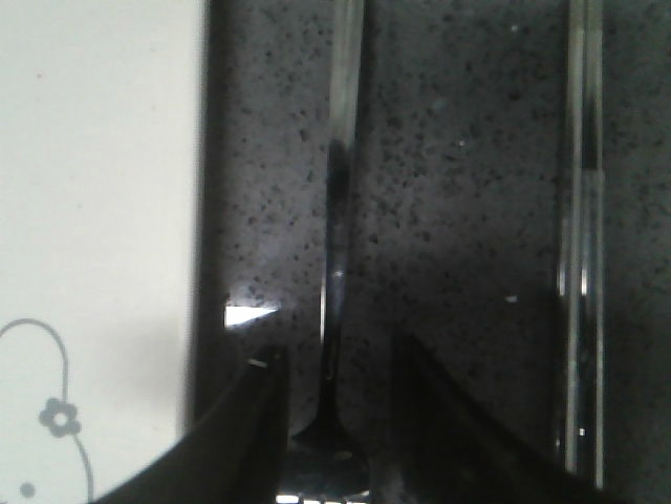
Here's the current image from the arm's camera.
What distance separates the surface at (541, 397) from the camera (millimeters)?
~138 mm

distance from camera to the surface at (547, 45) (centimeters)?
~13.6 cm

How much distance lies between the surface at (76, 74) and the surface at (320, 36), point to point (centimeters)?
~6.8 cm

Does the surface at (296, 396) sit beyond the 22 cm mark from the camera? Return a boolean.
false

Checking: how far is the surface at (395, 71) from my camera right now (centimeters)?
~13.9 cm

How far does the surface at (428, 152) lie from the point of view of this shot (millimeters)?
~139 mm

